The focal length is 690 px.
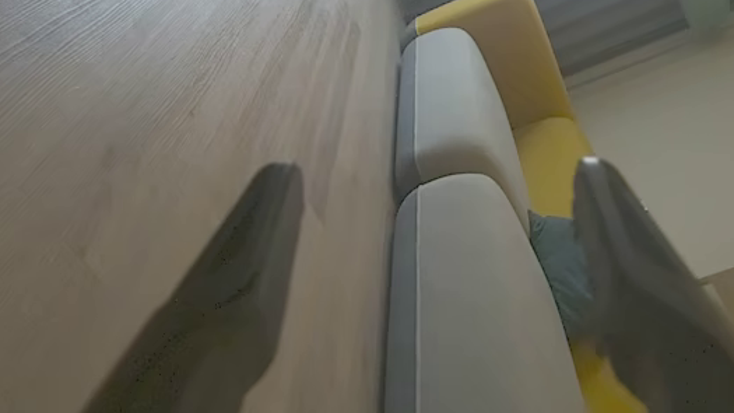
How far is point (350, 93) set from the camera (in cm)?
210.8

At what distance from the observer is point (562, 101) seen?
3140 millimetres

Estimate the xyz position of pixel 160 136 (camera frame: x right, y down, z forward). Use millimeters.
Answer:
(-308, -107, 1072)

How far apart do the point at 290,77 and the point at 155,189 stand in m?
0.721

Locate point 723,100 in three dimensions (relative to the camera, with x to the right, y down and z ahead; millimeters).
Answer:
(1834, -531, 3323)

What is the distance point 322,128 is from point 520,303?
2.151 feet

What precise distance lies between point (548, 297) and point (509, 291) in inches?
15.86

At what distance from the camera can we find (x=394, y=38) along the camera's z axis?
3169 millimetres

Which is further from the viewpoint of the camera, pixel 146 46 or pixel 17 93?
pixel 146 46

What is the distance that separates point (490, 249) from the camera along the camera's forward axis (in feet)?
5.529

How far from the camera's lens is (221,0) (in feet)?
4.728

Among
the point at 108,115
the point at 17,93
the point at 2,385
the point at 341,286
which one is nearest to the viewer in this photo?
the point at 2,385

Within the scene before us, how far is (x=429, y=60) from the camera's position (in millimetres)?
2701

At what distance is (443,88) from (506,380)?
52.86 inches

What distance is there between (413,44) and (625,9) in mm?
1747

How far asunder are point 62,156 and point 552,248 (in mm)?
1621

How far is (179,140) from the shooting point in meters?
1.124

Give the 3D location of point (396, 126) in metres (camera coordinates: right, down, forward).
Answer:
(0.103, -0.286, 2.480)

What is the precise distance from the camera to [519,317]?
1.492 m

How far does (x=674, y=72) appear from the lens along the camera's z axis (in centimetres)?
369.8

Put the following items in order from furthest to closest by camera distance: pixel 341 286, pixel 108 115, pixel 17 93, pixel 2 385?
pixel 341 286 → pixel 108 115 → pixel 17 93 → pixel 2 385

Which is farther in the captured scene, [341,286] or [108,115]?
[341,286]

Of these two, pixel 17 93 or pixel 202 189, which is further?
pixel 202 189
